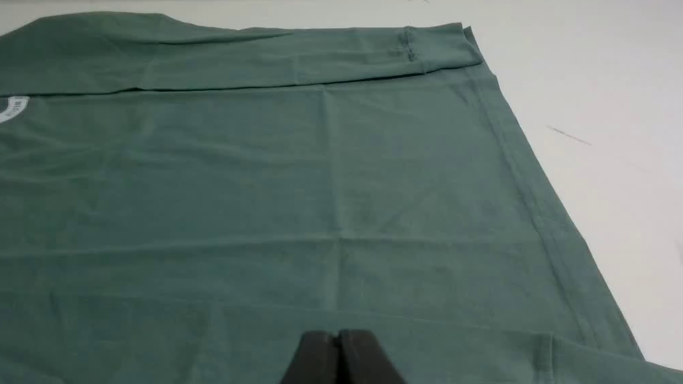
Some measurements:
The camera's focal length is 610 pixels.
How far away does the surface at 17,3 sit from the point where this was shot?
81.7 centimeters

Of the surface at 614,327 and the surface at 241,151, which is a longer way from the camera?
the surface at 241,151

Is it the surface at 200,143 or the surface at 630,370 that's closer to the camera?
the surface at 630,370

